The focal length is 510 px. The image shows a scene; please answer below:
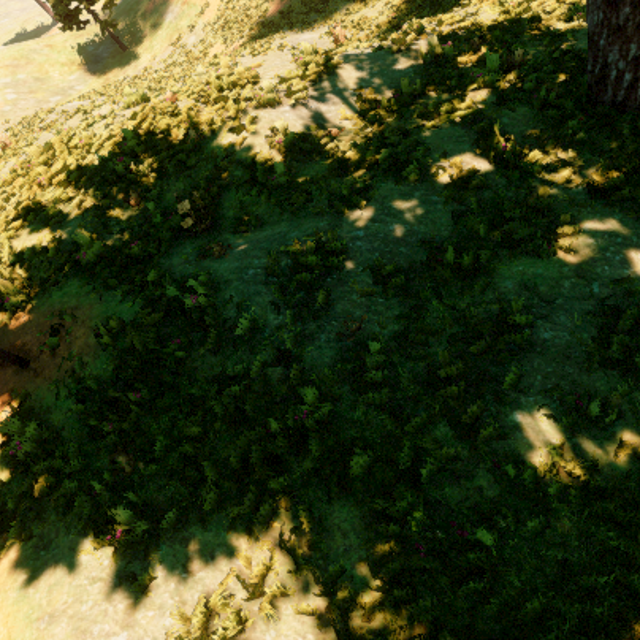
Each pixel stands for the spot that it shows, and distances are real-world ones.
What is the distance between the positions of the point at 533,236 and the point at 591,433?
266 centimetres

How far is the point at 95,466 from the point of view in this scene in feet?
21.3

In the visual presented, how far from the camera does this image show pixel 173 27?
35.0 meters

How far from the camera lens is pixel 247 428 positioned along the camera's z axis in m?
6.24

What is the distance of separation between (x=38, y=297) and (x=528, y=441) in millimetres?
7843

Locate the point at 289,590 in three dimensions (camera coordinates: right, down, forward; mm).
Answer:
(-361, 2942, 5496)

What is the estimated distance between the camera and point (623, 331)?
21.2 ft

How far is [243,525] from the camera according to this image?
19.1 ft

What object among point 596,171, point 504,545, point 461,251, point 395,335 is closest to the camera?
point 504,545

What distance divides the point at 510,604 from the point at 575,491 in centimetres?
129

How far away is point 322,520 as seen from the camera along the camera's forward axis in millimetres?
5731

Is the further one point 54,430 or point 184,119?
point 184,119

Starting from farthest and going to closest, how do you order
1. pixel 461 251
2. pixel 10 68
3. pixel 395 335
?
pixel 10 68 > pixel 461 251 > pixel 395 335

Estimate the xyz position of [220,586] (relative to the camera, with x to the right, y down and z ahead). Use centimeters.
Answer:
(-111, 294, 549)

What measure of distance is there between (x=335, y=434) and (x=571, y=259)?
3.86 m

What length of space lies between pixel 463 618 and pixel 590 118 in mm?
7573

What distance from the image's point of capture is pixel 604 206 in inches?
290

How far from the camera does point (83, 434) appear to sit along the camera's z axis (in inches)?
267

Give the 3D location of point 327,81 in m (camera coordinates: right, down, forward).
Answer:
(0.10, -5.11, 10.94)

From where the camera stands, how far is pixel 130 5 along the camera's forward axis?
1571 inches

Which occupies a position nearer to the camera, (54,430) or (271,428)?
(271,428)

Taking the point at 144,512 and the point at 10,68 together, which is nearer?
the point at 144,512

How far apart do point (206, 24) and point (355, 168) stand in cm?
3047
